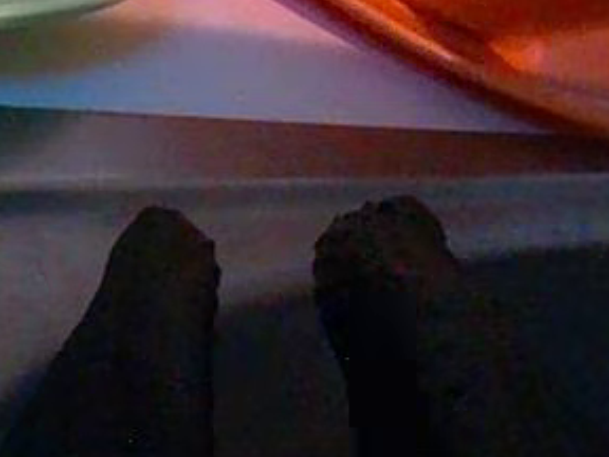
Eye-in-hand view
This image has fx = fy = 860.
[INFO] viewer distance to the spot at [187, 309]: 3.6 in.
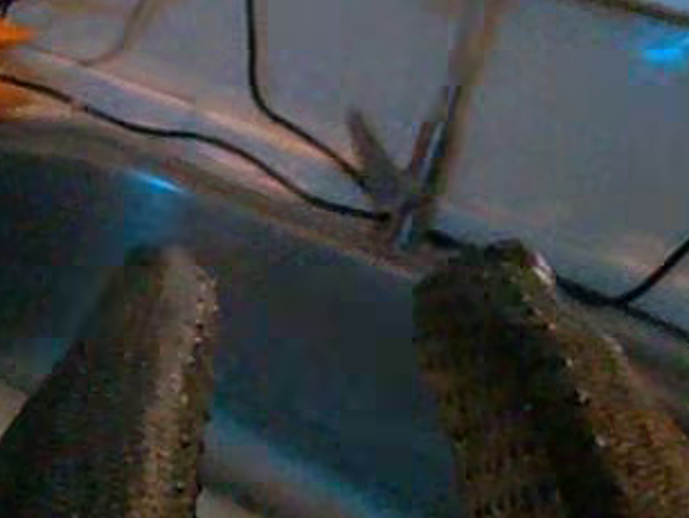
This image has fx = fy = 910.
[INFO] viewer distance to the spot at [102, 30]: 29.1 in.
